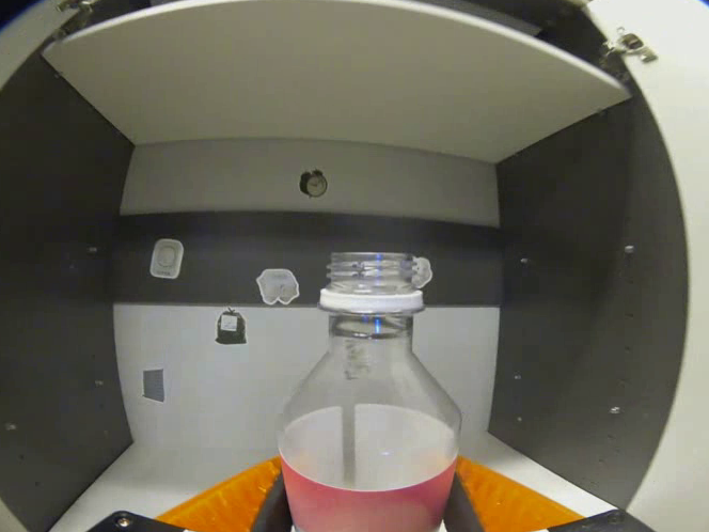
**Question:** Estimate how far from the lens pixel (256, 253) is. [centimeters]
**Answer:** Approximately 35.8 cm.

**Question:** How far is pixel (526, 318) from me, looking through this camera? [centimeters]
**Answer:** 35.3 cm.

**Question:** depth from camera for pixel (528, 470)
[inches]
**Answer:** Close to 10.7 in.

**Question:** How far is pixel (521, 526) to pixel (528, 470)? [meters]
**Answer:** Somewhere around 0.298 m.

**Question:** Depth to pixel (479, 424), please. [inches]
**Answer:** I'd estimate 15.4 in.

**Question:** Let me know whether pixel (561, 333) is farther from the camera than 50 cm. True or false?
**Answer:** False.

